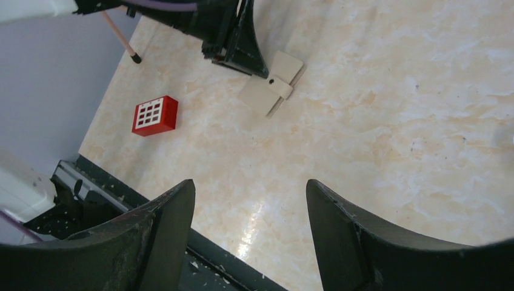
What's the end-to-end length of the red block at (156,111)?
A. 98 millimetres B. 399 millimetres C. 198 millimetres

A

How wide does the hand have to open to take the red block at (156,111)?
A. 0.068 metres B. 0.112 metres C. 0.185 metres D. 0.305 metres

A

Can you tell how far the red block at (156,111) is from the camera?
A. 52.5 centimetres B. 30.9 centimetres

A

